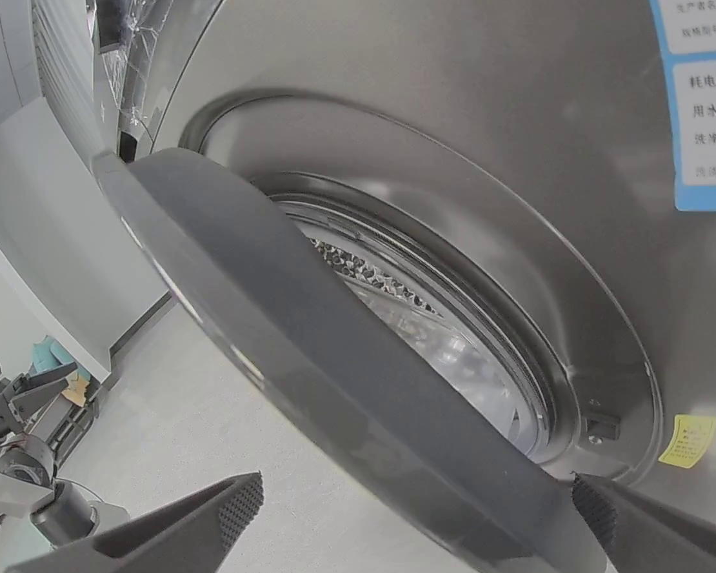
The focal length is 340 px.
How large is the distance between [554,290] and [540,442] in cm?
13.5

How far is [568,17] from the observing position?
4.9cm

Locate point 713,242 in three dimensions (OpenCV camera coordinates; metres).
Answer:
(0.086, -0.013, 0.054)

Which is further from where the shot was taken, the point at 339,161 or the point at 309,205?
the point at 309,205

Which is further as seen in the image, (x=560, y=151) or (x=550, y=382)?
(x=550, y=382)

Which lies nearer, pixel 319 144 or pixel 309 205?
pixel 319 144

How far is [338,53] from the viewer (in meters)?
0.091

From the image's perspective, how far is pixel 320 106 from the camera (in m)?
0.113

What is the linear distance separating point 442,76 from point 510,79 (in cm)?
1.8

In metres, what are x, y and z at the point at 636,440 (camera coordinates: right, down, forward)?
(0.136, 0.076, 0.120)

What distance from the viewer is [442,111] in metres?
0.085

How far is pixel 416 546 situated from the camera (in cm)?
52.4

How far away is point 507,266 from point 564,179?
45 millimetres

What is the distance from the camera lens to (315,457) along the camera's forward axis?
0.841 meters

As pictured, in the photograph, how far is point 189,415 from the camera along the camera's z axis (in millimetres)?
1400

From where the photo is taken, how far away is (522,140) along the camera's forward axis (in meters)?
0.075

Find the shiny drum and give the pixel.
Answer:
(434, 319)

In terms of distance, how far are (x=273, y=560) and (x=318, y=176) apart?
86.7cm
